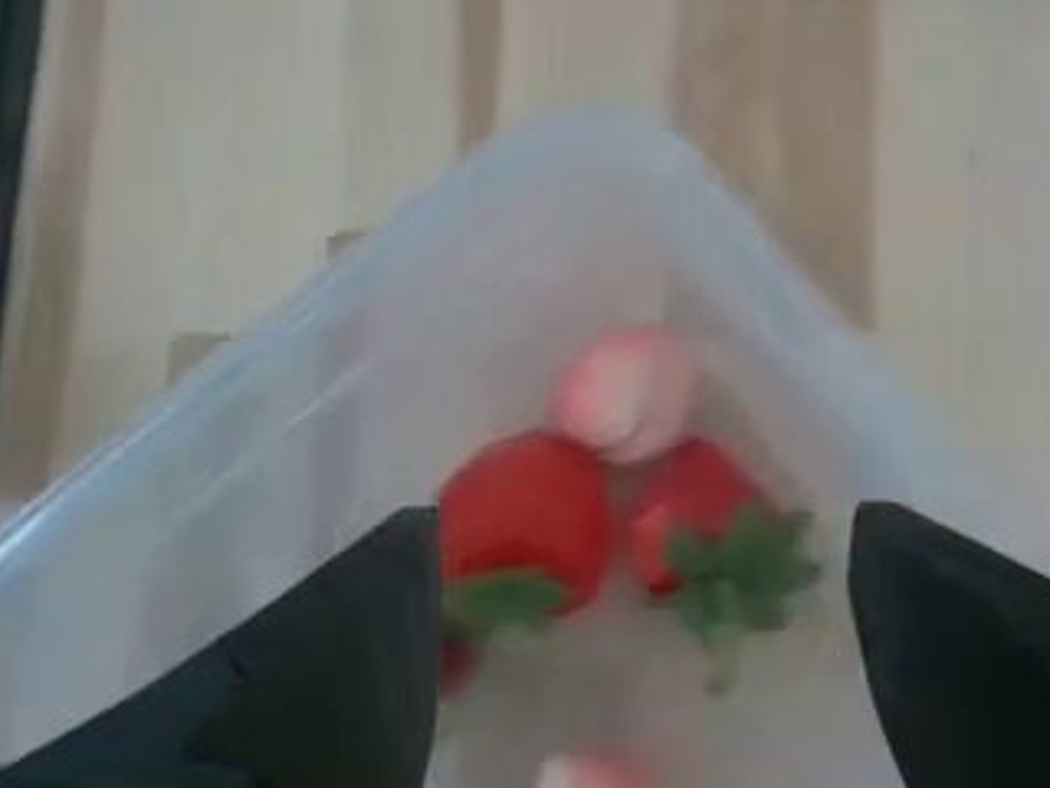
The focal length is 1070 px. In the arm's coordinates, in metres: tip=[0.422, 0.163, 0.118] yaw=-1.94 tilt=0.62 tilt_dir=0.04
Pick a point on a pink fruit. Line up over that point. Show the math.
Pink fruit: at (628, 382)
Where the gripper would land: (750, 558)
Gap right in the image: about -0.024 m
Gap up in the image: about 0.036 m
Image right, in the arm's axes = (cos(yaw), sin(yaw)) = (cos(-1.94), sin(-1.94)) = (-0.361, -0.933)
Image up, in the arm's axes = (-sin(yaw), cos(yaw)) = (0.933, -0.361)
Move = gap right * image right + gap up * image up = -0.024 * (-0.361, -0.933) + 0.036 * (0.933, -0.361) = (0.042, 0.009) m
Goal = tip + move = (0.422, 0.163) + (0.042, 0.009) = (0.464, 0.172) m
Length of the move = sqrt(0.042^2 + 0.009^2) = 0.043 m
Lined up before moving (within 0.02 m)? 0.043 >= 0.02, so no
